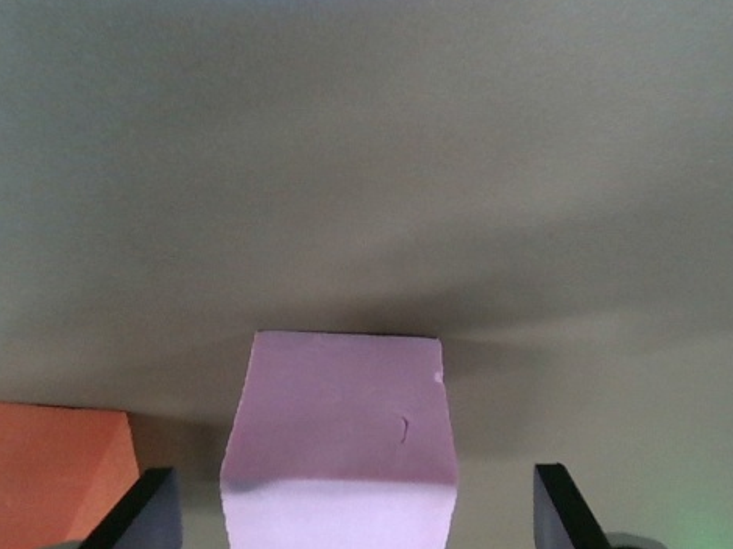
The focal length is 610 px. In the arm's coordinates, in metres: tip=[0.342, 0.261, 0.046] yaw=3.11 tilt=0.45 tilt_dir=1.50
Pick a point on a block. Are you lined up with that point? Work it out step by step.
Block: at (340, 460)
Spot straight below the gripper: (358, 473)
Offset right in the image ≈ -0.004 m
Offset up in the image ≈ 0.009 m
Image right, in the arm's axes = (cos(yaw), sin(yaw)) = (cos(3.11), sin(3.11)) = (-1.000, 0.032)
Image up, in the arm's axes = (-sin(yaw), cos(yaw)) = (-0.032, -1.000)
Move = offset right × image right + offset up × image up = -0.004 × (-1.000, 0.032) + 0.009 × (-0.032, -1.000) = (0.004, -0.009) m
Goal = tip + move = (0.342, 0.261) + (0.004, -0.009) = (0.346, 0.252) m
Distance to move = √(0.004² + (-0.009)²) = 0.010 m
Lined up (within 0.02 m)? 0.010 < 0.02, so yes
